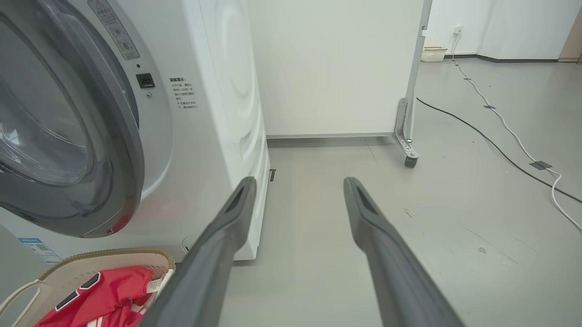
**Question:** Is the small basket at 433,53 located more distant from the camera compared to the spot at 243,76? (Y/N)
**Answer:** Y

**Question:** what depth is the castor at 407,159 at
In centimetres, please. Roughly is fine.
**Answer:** 83 cm

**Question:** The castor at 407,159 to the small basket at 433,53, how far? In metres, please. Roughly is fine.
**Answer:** 2.39 m

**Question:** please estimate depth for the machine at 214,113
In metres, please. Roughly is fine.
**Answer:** 0.33 m

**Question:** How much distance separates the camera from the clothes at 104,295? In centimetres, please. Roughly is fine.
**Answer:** 41 cm

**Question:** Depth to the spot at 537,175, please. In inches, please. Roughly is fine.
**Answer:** 29 in

